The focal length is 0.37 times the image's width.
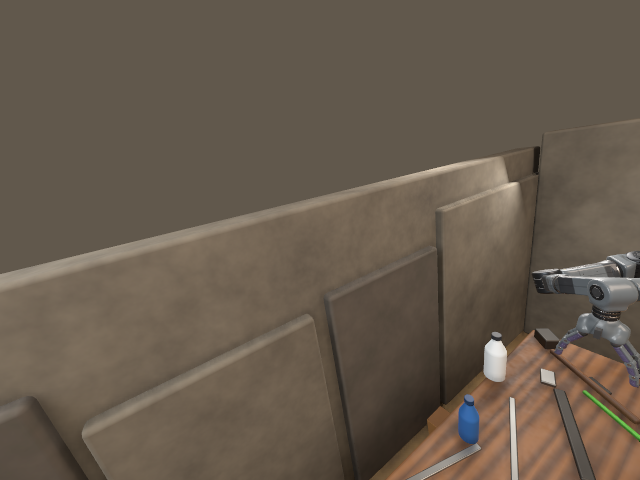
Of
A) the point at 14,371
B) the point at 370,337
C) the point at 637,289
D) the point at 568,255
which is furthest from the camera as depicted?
the point at 568,255

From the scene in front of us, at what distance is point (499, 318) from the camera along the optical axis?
79.95 inches

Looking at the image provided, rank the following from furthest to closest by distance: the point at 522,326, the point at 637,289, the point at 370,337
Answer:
the point at 522,326 > the point at 370,337 > the point at 637,289

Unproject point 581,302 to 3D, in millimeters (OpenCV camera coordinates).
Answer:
(2001, 478, 1930)

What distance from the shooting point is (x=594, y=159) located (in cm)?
166.1

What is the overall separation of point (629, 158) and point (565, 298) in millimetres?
1073

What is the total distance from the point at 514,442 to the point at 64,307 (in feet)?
4.786

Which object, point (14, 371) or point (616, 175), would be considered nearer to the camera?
point (14, 371)

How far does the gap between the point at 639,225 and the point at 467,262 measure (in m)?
1.083

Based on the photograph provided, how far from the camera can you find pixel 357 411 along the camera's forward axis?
4.270 ft

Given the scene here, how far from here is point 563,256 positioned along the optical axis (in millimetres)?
1942

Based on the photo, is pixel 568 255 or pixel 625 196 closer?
pixel 625 196

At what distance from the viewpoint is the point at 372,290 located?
3.943 feet

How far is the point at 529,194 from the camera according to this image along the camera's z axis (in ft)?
6.294

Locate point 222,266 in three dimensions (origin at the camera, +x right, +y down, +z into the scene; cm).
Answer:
(-33.4, 9.1, 86.5)

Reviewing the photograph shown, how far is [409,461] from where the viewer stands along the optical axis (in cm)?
87.3

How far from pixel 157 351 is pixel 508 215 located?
85.72 inches

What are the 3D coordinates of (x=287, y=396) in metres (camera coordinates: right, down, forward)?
(-0.135, 0.650, 1.047)

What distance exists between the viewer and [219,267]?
2.823ft

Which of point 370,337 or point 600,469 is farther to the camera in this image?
point 370,337

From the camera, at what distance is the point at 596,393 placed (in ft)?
3.244

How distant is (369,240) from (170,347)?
35.00 inches

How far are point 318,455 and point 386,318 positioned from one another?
72.4 cm
